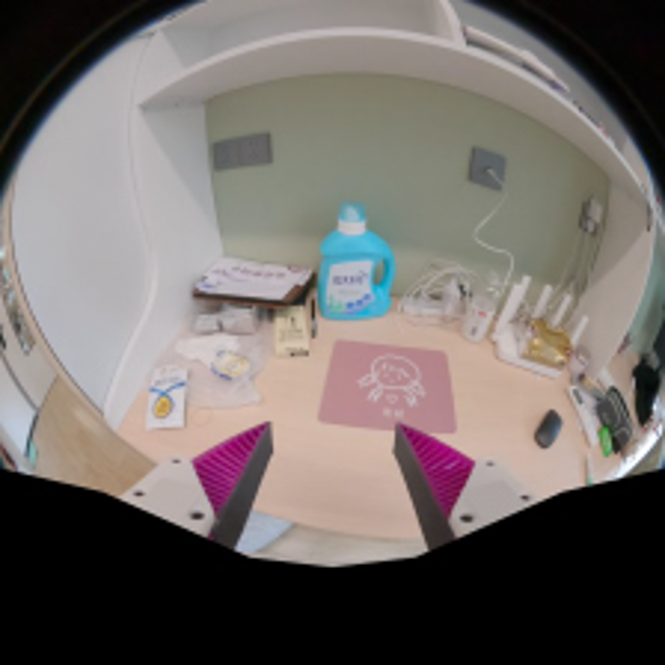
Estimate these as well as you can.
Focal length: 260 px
Input: Point (x=206, y=271) vs point (x=408, y=209): is the first one nearer the camera? Answer yes or no.
Output: No.
Input: From the viewpoint of this shot, is point (x=532, y=449) under 0.2 m away? Answer yes or no.
Output: No.
Input: Tell me how far into the scene point (x=155, y=331) sits, measured from the camera.
Output: 0.513 m.
Input: Compare the depth of point (x=230, y=449) and point (x=316, y=295); which is closer to the camera?
Output: Point (x=230, y=449).
Input: Estimate the distance that separates point (x=155, y=331) and point (x=316, y=295).
Output: 0.434 m.
Input: Could you estimate how far point (x=206, y=393) is from the camera?
Output: 0.470 m.
Input: Measure how far point (x=206, y=271) and point (x=532, y=449) are from each other.
Output: 0.925 m.
